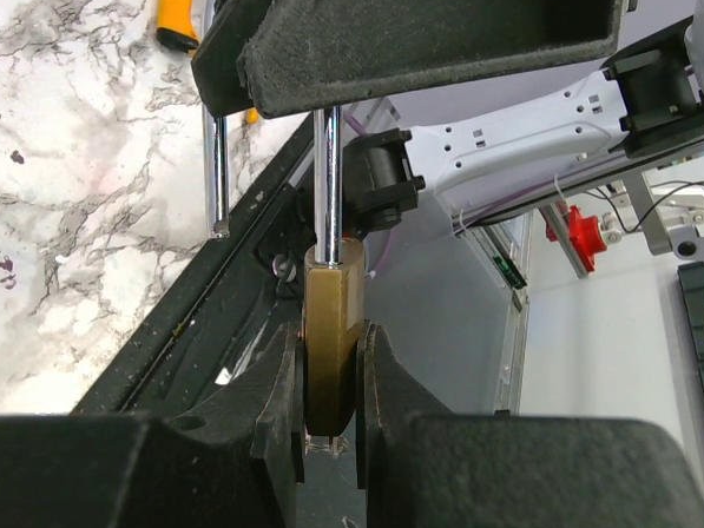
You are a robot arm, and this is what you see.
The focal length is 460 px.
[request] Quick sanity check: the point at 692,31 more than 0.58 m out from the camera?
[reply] no
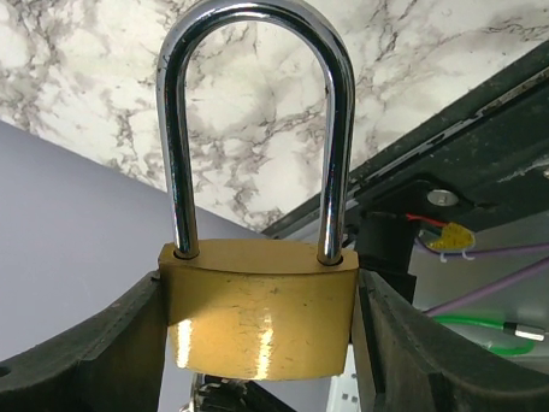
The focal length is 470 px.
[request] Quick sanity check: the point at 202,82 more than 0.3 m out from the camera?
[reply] yes
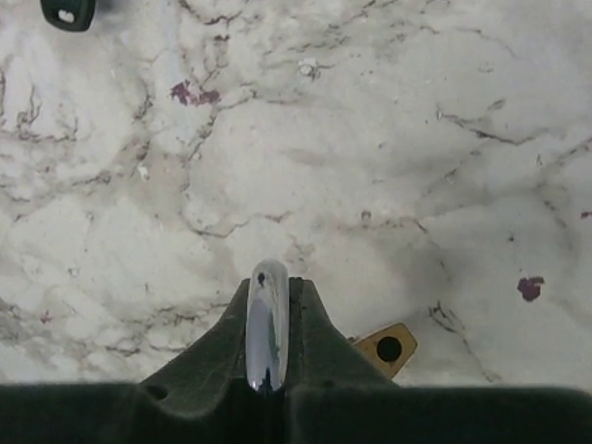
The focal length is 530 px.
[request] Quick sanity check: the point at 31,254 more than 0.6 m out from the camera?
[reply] no
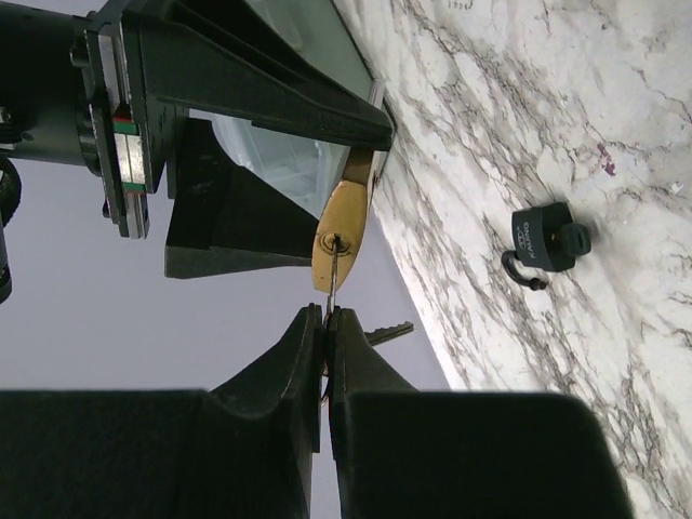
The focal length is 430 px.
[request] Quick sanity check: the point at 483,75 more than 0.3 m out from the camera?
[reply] yes
